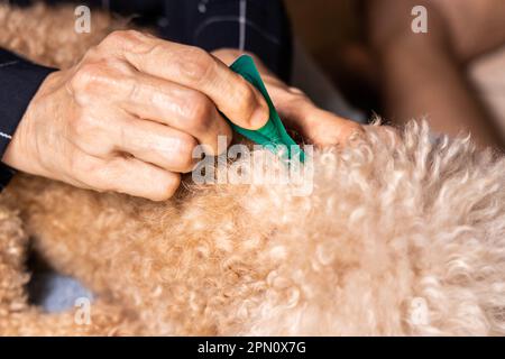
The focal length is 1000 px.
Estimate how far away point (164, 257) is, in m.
0.53
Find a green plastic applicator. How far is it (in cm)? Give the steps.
Position in the image: (274, 123)
Edges: (239, 57), (285, 158)
Apparent span = √((285 - 239)² + (158 - 57)²) = 111 px
Physical span ≈ 5.8 cm
Distance from the camera = focal length × physical span / apparent span = 1000 × 5.8 / 111 = 52.3 cm
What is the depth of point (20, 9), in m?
0.70
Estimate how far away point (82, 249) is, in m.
0.64
